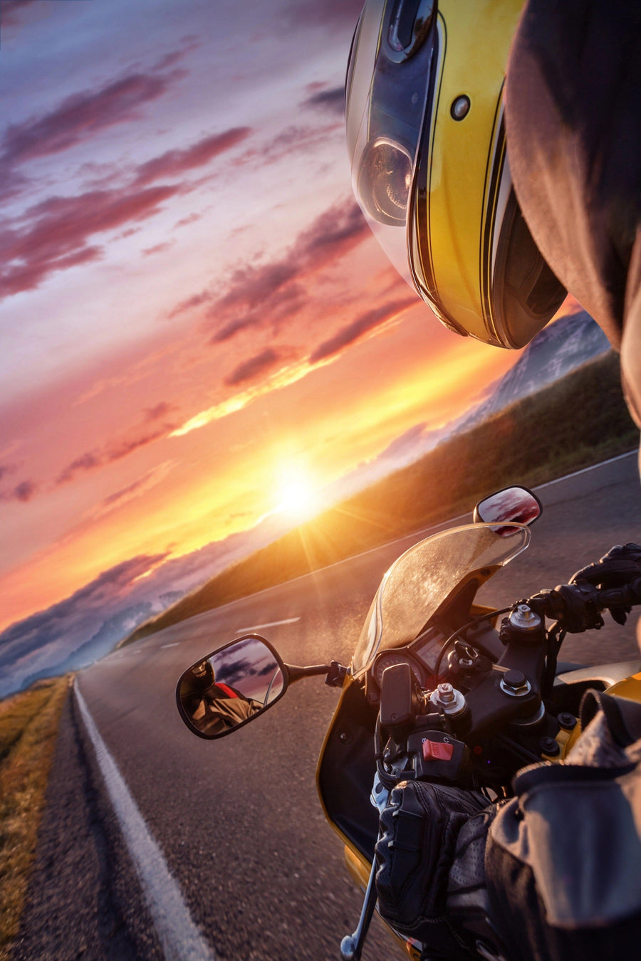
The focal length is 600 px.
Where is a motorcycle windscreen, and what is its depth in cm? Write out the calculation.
Location: (432, 582)
Endpoints: (352, 658), (523, 524)
Size in the image = √((523 − 352)² + (658 − 524)²) = 217 px
Real size ≈ 32.5 cm
Depth = focal length × real size ÷ size in the image = 600 × 32.5 ÷ 217 = 89.9 cm
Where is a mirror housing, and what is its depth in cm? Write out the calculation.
Location: (231, 686)
Endpoints: (183, 720), (278, 653)
Size in the image = √((278 − 183)² + (720 − 653)²) = 116 px
Real size ≈ 17.7 cm
Depth = focal length × real size ÷ size in the image = 600 × 17.7 ÷ 116 = 91.6 cm
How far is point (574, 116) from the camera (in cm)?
45.6
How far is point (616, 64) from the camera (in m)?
0.450
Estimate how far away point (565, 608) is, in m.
0.781
